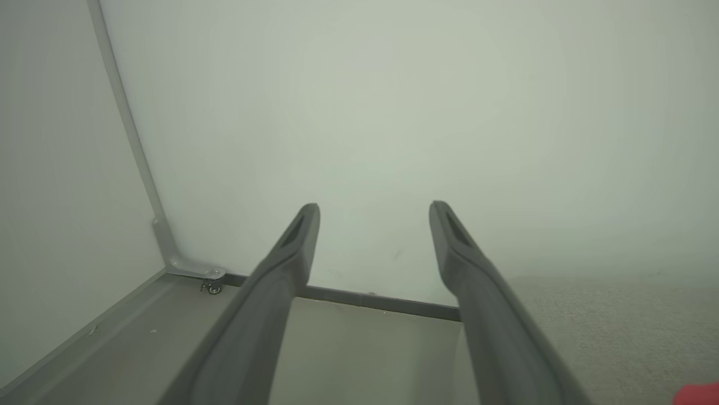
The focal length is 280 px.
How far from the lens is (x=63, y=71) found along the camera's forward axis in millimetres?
598

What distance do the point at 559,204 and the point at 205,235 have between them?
0.953 meters

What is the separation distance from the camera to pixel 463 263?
0.082m

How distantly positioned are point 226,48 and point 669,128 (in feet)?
2.840

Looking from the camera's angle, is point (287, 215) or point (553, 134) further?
point (287, 215)

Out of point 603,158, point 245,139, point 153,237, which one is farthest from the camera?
point 153,237

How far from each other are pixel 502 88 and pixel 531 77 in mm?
48

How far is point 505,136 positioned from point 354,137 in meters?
0.305

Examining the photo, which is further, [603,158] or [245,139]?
[245,139]

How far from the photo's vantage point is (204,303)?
2.842ft

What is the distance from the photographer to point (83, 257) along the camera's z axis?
0.669 m

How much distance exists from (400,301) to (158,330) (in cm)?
69.2

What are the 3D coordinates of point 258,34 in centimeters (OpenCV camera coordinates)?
(-21.6, -39.6, 57.2)

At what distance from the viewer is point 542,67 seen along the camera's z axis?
465 mm

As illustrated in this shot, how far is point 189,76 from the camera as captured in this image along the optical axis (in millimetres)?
662

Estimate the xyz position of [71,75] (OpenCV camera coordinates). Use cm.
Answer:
(-68.7, -35.2, 61.6)

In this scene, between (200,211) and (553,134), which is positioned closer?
(553,134)

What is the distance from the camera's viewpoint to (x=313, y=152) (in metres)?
0.661

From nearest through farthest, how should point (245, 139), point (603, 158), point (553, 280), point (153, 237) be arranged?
point (553, 280) → point (603, 158) → point (245, 139) → point (153, 237)

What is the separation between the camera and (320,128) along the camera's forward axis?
24.78 inches

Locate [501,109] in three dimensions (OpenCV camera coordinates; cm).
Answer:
(25.8, -21.2, 51.3)

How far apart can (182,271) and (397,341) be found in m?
0.709

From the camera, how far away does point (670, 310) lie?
302mm
